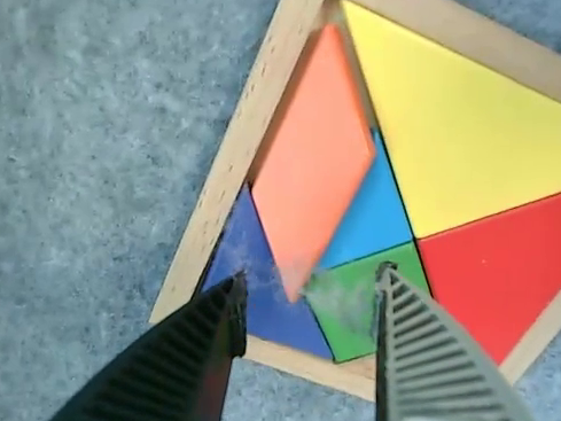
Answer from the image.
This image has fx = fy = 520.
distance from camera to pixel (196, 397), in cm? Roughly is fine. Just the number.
9
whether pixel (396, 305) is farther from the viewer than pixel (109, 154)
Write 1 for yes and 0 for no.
0
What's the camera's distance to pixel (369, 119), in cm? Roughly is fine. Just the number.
13
